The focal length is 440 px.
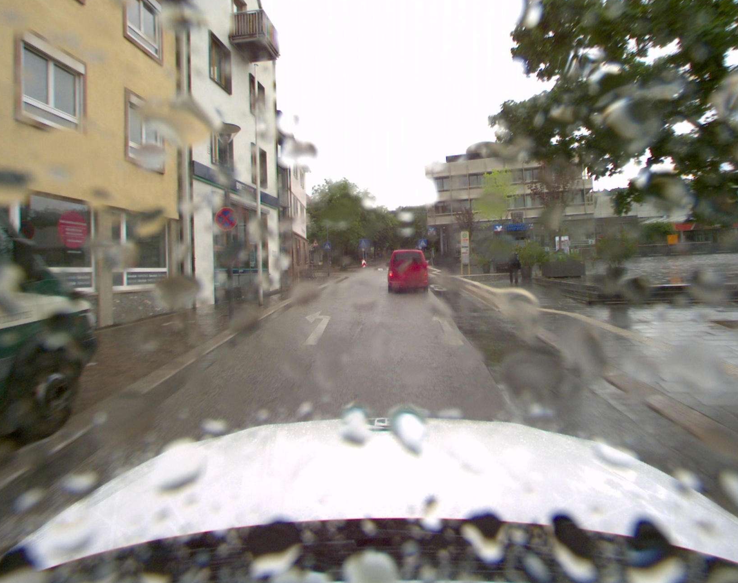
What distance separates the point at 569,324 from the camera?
8923 mm

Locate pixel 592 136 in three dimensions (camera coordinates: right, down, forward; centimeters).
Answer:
(491, -334, 920)

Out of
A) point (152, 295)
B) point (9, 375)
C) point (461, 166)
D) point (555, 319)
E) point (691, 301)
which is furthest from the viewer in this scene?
point (461, 166)

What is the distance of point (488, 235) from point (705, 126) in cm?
4957

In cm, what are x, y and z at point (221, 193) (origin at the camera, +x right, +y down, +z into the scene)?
(-549, -368, 1635)

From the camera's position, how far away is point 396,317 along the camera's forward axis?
1100cm

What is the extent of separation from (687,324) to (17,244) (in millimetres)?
10071

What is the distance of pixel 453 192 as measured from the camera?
60961 mm

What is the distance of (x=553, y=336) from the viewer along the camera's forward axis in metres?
8.09

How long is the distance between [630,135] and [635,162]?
190 cm

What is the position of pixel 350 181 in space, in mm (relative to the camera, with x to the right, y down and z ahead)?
(-2895, -17798, 70686)

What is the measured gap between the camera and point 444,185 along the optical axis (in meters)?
65.7

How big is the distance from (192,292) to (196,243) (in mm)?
1606

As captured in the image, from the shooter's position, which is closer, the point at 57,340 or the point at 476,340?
the point at 57,340

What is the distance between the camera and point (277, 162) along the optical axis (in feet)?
72.3

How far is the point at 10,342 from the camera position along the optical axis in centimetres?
356

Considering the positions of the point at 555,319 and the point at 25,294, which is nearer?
the point at 25,294

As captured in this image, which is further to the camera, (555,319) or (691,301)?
(691,301)

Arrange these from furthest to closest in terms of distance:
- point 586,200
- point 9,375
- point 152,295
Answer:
point 586,200
point 152,295
point 9,375

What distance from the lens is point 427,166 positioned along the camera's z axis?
6188cm

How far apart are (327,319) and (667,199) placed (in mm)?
7878

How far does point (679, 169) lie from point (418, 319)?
6.01 m

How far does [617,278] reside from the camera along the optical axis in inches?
499
